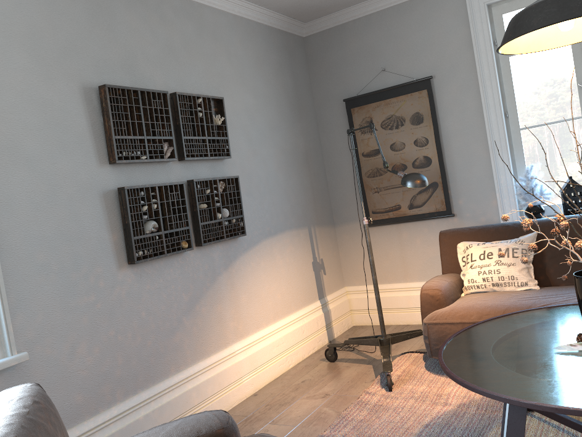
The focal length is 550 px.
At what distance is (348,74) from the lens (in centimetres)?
477

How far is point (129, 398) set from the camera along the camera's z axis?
2.82m

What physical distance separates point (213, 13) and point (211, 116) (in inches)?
32.2

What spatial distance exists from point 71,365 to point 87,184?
2.90 feet

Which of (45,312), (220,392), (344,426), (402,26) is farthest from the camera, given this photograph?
(402,26)

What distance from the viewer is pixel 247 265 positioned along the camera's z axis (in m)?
3.81

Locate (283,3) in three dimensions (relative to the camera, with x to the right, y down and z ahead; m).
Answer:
(-0.06, -1.67, 4.25)

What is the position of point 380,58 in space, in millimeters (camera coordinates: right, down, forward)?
(754, -1340, 4602)

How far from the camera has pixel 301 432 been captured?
9.54ft

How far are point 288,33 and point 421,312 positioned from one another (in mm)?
2668

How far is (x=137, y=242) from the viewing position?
2934 millimetres

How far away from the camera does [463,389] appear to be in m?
3.09

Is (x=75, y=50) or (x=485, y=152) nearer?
(x=75, y=50)

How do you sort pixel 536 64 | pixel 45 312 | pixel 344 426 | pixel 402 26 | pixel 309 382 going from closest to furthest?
pixel 45 312 < pixel 344 426 < pixel 309 382 < pixel 536 64 < pixel 402 26

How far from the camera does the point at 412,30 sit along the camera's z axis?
4.44 meters

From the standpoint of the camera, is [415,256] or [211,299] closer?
[211,299]

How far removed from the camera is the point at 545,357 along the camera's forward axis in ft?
6.78

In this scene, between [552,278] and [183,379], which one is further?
[552,278]

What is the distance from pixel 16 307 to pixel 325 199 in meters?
3.01

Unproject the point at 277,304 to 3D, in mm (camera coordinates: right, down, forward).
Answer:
(-99, 640, 4070)

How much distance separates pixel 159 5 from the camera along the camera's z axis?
338 centimetres

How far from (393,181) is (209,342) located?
2.14 m

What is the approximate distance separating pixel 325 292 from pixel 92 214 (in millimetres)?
2437
